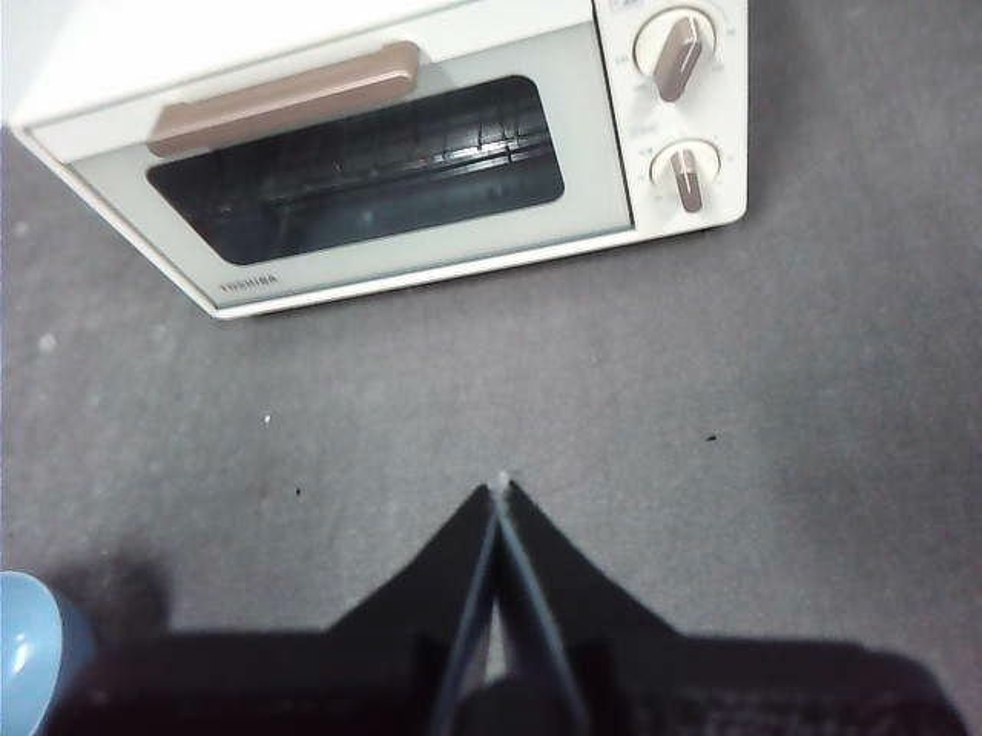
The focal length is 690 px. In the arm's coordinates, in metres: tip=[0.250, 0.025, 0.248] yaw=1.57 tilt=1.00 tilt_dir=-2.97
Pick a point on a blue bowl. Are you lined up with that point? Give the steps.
Blue bowl: pixel (46, 635)
Going straight down, the gripper lands at: (625, 706)
Offset right in the image: about -0.333 m
Offset up in the image: about 0.046 m
Image right, in the arm's axes = (cos(yaw), sin(yaw)) = (cos(1.57), sin(1.57)) = (0.001, 1.000)
Image up, in the arm's axes = (-sin(yaw), cos(yaw)) = (-1.000, 0.001)
Move = offset right * image right + offset up * image up = -0.333 * (0.001, 1.000) + 0.046 * (-1.000, 0.001) = (-0.046, -0.333) m
Goal = tip + move = (0.250, 0.025) + (-0.046, -0.333) = (0.204, -0.308) m
Distance to move = sqrt((-0.046)^2 + (-0.333)^2) = 0.336 m
Lined up (within 0.02 m)? 0.336 >= 0.02, so no
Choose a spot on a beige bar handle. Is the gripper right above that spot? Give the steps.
Beige bar handle: pixel (301, 98)
Going straight down, the gripper lands at: (625, 706)
Offset right in the image: about -0.101 m
Offset up in the image: about 0.214 m
Image right, in the arm's axes = (cos(yaw), sin(yaw)) = (cos(1.57), sin(1.57)) = (0.001, 1.000)
Image up, in the arm's axes = (-sin(yaw), cos(yaw)) = (-1.000, 0.001)
Move = offset right * image right + offset up * image up = -0.101 * (0.001, 1.000) + 0.214 * (-1.000, 0.001) = (-0.214, -0.101) m
Goal = tip + move = (0.250, 0.025) + (-0.214, -0.101) = (0.036, -0.076) m
Distance to move = sqrt((-0.214)^2 + (-0.101)^2) = 0.237 m
Lined up (within 0.02 m)? 0.237 >= 0.02, so no
